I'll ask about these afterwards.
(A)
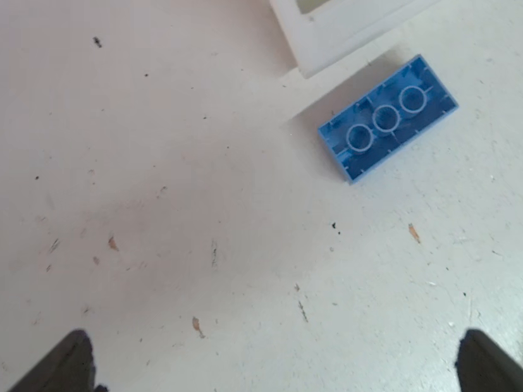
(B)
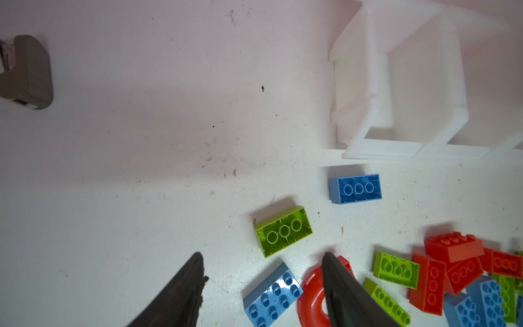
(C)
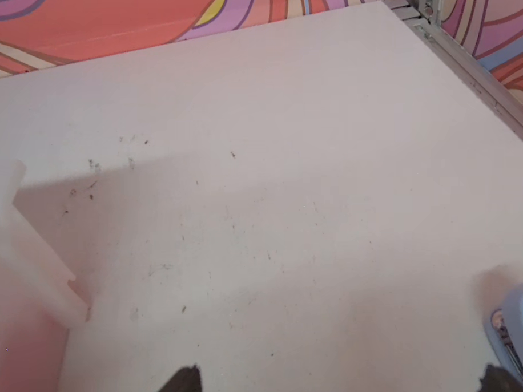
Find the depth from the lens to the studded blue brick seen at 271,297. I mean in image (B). 8.1 inches
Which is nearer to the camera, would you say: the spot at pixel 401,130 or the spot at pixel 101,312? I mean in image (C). The spot at pixel 101,312
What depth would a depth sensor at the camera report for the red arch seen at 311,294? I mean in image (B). 8.8 inches
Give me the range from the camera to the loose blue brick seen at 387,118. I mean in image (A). 8.4 inches
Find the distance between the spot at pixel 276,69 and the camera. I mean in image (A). 9.4 inches
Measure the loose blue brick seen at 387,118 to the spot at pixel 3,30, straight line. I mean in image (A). 9.7 inches
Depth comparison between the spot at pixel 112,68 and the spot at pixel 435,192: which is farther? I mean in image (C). The spot at pixel 112,68
